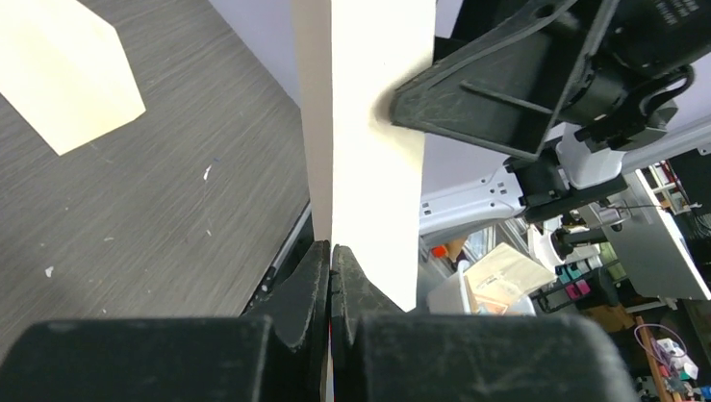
### camera to the envelope at 34,52 distance pls
Give it in mm. Format: JSON
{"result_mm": 444}

### What is the distance between the letter at 380,110 and the envelope at 34,52, measured point to point in mm? Format: JSON
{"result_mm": 475}

### Not the pixel distance, the real one: how far is pixel 71,288 from pixel 58,278 in mm? Format: JSON
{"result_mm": 16}

### Between pixel 457,208 and pixel 516,64, what's the distance in mm? Format: JSON
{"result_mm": 373}

### How far away from the viewer does the letter at 380,110 sit in mm? Format: JSON
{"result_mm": 177}

### I'd like the distance from the camera to pixel 681,355. Give it in mm. Format: JSON
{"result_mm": 2477}

